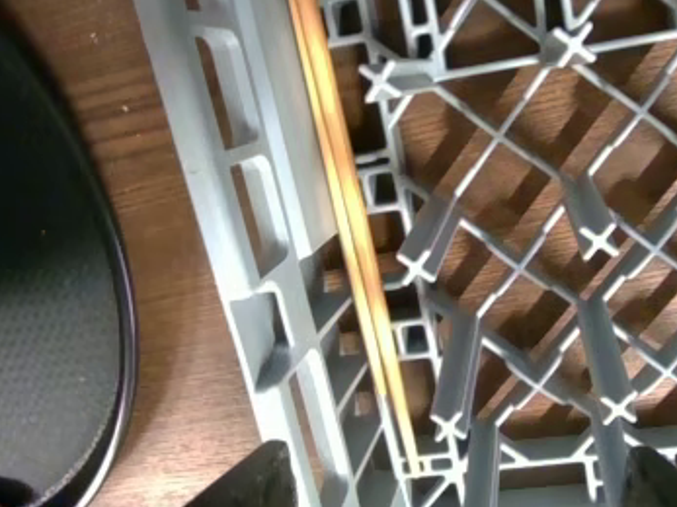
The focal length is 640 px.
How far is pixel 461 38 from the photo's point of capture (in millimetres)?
244

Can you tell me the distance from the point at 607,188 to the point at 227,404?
0.213m

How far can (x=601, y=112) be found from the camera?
24.1 cm

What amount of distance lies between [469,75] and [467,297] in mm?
99

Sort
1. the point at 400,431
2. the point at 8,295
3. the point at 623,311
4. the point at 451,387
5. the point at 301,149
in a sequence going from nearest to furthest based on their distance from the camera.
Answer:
1. the point at 451,387
2. the point at 301,149
3. the point at 623,311
4. the point at 400,431
5. the point at 8,295

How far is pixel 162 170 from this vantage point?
30.4 cm

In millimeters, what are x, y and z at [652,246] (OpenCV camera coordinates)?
(120, -3, 226)

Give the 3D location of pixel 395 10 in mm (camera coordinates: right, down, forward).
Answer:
(22, -94, 243)

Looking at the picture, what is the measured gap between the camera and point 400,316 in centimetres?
27.6

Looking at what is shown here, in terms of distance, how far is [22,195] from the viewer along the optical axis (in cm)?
32.4

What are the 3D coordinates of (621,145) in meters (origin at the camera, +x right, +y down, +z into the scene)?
(0.115, -0.044, 0.243)

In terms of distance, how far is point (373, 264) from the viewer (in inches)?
10.34

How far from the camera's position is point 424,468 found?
0.968ft

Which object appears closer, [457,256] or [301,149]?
[301,149]

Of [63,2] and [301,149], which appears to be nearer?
[301,149]

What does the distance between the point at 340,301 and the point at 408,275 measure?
31 millimetres

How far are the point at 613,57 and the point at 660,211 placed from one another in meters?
0.066

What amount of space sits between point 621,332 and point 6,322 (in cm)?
29.8

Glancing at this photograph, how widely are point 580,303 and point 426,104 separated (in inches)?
4.09

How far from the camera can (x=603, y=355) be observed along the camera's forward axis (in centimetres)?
20.2

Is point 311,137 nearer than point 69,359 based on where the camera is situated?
Yes

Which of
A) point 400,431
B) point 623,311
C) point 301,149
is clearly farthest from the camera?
point 400,431

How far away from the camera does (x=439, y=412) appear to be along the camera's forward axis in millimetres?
200
